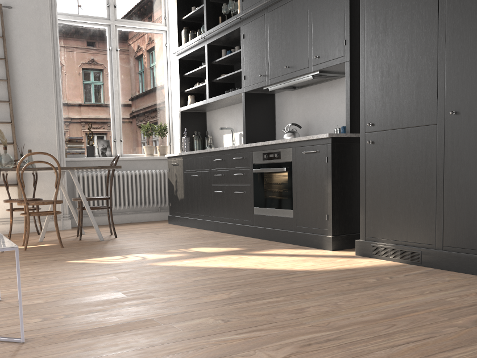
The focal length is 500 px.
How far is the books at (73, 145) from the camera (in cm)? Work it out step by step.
Endpoints: (66, 145), (84, 145)
Actual span ~ 25.0 cm
Apparent span = 84 - 66 = 18 px
Distance = focal length * actual span / apparent span = 500 * 25.0 / 18 = 694.4 cm
